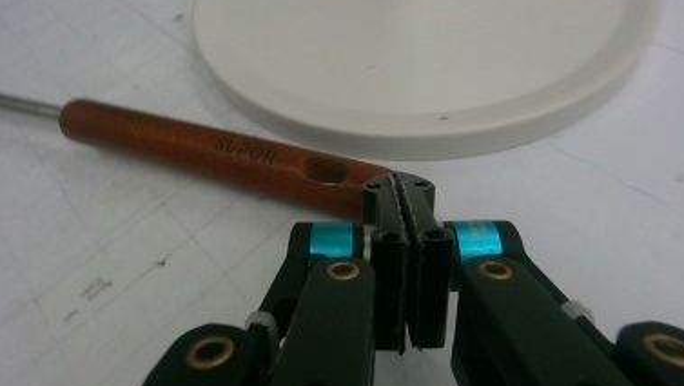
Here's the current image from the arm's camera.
distance from camera to point (x=454, y=145) - 131 millimeters
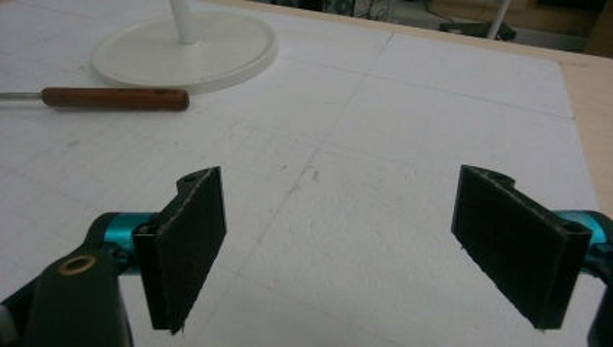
distance from camera to point (x=68, y=96) - 274 millimeters
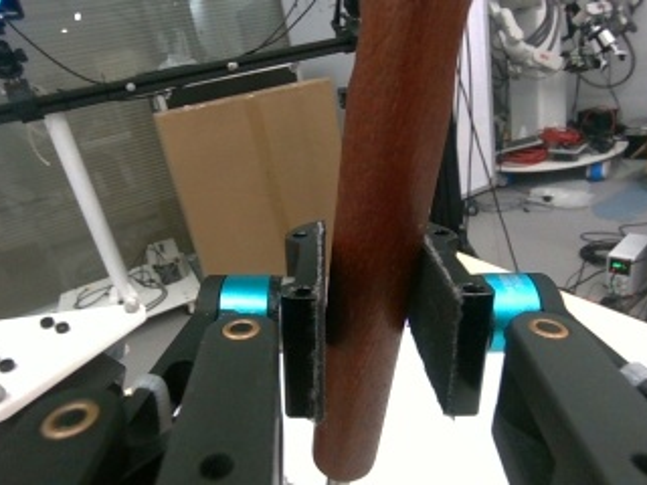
distance from camera to point (x=567, y=235) - 2185 millimeters
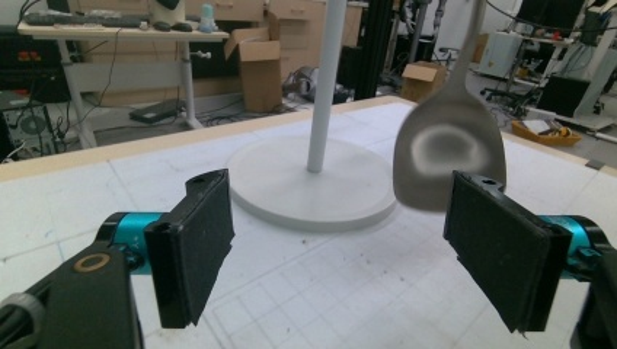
distance from camera to point (x=531, y=92) - 3360 millimeters
